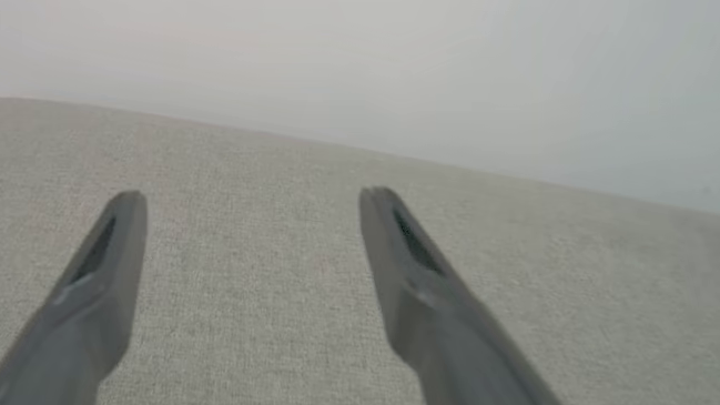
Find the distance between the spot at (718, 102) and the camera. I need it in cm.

About 72 cm.

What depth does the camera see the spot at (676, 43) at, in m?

Depth: 0.67 m.

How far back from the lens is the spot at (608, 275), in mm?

Maybe 387 mm.

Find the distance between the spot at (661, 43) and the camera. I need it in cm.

66 cm, roughly.

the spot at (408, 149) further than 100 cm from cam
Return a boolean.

False

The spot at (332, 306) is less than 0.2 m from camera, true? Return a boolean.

False

